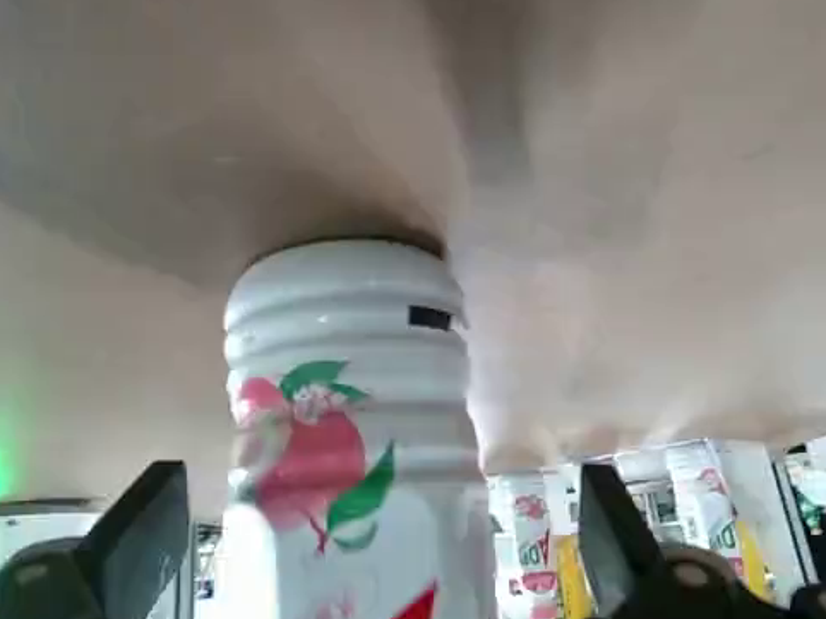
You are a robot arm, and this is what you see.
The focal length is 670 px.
Point the gripper at the red-and-green label located at (331, 438): going by the camera picture, up or down?
Up.
What's the sideways correction so the jaws line up with the red-and-green label located at (331, 438)? In inches, please.
0.4 inches left.
Along the viewing direction, how far away is the red-and-green label located at (331, 438)? In inches, please.
Approximately 5.6 inches.
